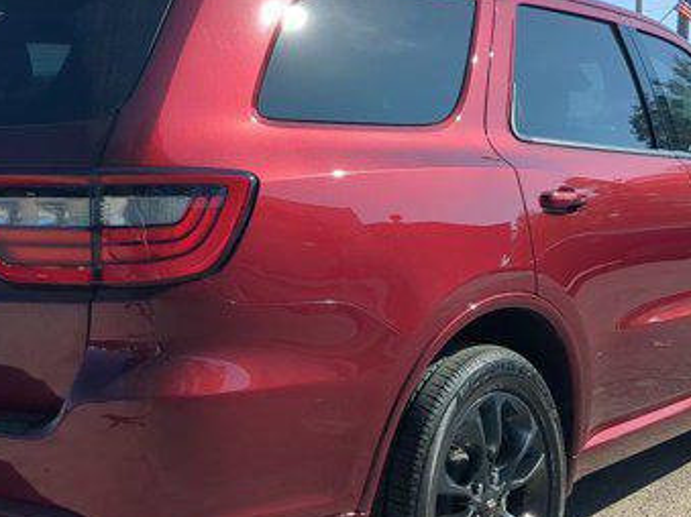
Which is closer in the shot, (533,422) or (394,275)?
(394,275)

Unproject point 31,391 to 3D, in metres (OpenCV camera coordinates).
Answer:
(-0.66, 0.28, 2.30)

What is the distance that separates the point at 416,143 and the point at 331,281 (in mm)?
556

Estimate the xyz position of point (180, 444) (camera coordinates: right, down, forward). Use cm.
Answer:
(-33, 38, 220)

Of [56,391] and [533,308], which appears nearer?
[56,391]

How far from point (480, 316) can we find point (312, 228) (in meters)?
0.67

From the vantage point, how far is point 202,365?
7.28 ft

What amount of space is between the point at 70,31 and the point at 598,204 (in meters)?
1.71

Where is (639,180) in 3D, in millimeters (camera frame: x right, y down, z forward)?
(964, -257, 3664)

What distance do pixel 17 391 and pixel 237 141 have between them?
0.71 m

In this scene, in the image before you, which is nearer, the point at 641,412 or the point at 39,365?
the point at 39,365

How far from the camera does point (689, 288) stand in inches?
155

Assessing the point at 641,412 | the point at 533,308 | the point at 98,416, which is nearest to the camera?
the point at 98,416

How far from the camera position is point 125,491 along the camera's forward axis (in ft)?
7.22

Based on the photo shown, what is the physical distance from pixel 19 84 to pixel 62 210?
1.29 ft

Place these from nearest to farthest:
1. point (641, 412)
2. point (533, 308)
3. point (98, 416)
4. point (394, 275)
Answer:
1. point (98, 416)
2. point (394, 275)
3. point (533, 308)
4. point (641, 412)

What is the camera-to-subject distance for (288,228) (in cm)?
237

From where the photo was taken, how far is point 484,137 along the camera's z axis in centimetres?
306

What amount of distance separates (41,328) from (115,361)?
188mm

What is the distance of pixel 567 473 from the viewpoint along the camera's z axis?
11.1ft

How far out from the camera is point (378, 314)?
253cm

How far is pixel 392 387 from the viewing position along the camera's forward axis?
258cm

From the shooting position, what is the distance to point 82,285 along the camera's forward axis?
222cm
